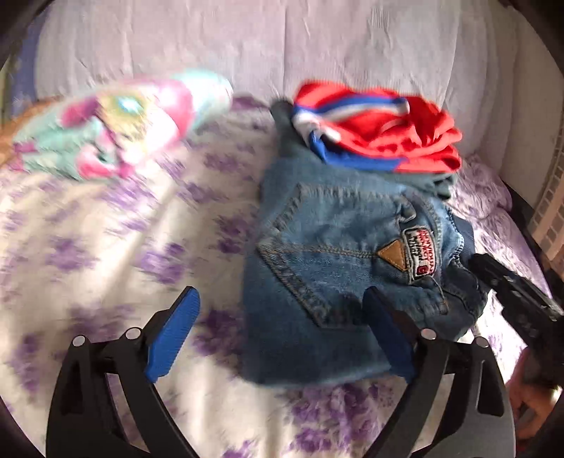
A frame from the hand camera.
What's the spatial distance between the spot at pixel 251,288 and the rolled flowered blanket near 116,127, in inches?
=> ~9.1 inches
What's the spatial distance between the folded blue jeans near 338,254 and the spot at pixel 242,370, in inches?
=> ~3.7 inches
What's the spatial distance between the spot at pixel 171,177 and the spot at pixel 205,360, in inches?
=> ~8.6 inches
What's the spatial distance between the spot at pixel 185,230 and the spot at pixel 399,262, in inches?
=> ~7.1 inches
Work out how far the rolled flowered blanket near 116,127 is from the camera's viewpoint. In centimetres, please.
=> ~17.2 centimetres
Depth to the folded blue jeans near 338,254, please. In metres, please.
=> ~0.133 metres
